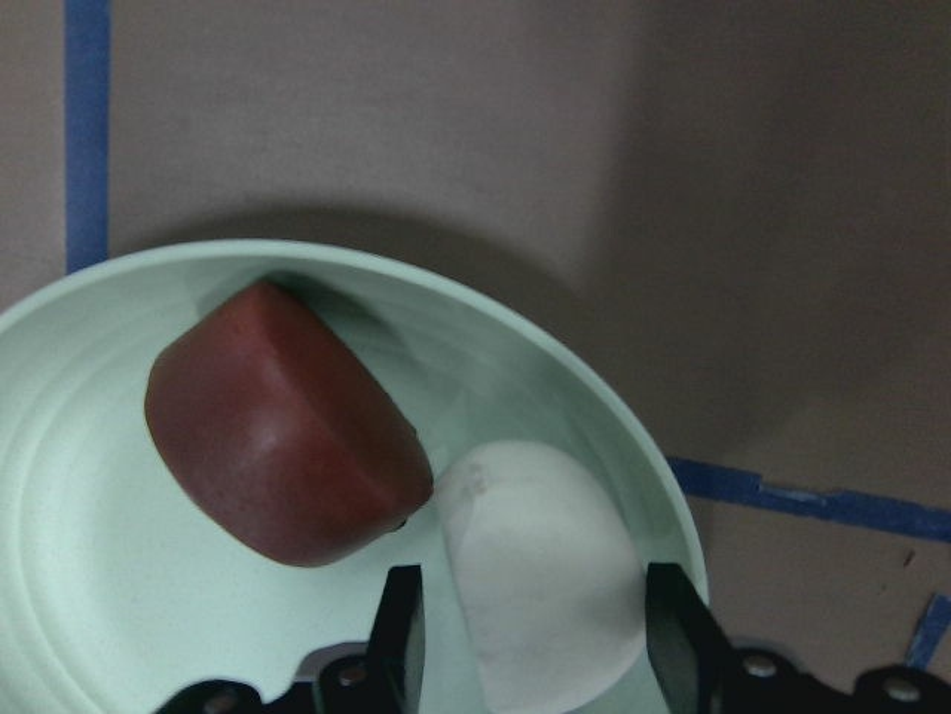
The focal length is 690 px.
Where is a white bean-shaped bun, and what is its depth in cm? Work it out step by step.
Pixel: (543, 597)
Endpoints: (458, 596), (636, 550)
Size in the image = √((636 − 458)² + (596 − 550)²) = 184 px
Real size ≈ 4.0 cm
Distance = focal length × real size / size in the image = 690 × 4.0 / 184 = 15.0 cm
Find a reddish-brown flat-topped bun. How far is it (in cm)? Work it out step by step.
Pixel: (284, 432)
Endpoints: (193, 327), (366, 543)
Size in the image = √((366 − 193)² + (543 − 327)²) = 277 px
Real size ≈ 5.8 cm
Distance = focal length × real size / size in the image = 690 × 5.8 / 277 = 14.4 cm
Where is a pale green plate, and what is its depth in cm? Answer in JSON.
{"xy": [75, 597], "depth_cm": 19.1}
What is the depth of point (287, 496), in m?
0.136
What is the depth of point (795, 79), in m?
0.149
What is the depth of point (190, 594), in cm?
19.2
